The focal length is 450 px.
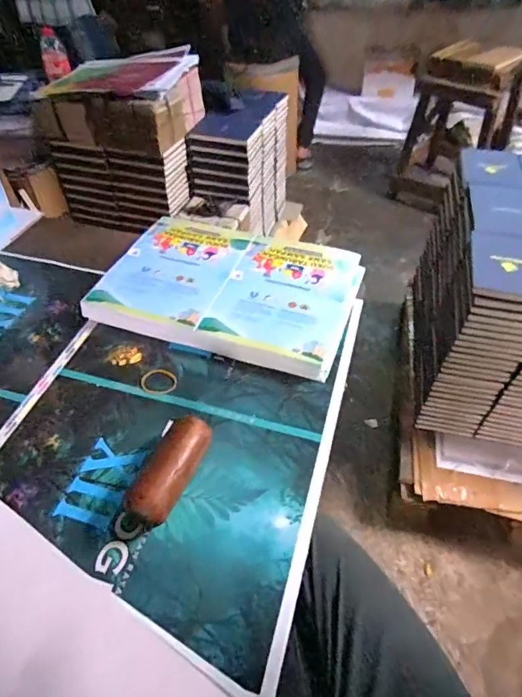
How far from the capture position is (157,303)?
0.56 metres

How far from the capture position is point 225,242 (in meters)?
0.65

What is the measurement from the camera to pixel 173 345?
55.4cm

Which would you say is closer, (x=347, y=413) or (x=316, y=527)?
(x=316, y=527)

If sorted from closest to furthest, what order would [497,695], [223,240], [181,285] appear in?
1. [181,285]
2. [223,240]
3. [497,695]

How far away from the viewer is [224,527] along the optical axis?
40.9cm

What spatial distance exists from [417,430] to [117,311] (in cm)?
92.2

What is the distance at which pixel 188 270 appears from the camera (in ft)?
2.00

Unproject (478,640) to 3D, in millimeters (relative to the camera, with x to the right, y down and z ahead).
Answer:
(494, 661, 1032)

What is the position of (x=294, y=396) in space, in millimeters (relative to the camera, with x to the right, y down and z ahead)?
(38, 53, 505)

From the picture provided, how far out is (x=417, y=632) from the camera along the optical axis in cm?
47.6

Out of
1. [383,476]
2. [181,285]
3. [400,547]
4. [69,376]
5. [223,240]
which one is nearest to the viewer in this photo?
[69,376]

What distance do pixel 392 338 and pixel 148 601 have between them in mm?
1545

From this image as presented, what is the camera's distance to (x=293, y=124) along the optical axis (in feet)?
8.56

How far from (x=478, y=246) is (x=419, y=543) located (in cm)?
75.8

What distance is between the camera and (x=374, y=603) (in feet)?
1.62

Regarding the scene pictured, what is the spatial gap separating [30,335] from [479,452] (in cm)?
109.5

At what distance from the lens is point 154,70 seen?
1568 mm

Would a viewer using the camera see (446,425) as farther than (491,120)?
No

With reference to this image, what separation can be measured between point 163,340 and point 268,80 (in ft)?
8.00

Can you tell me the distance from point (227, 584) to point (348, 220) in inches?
87.00

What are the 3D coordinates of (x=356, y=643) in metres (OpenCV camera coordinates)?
(0.099, 0.305, 0.472)

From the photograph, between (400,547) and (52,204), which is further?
(52,204)
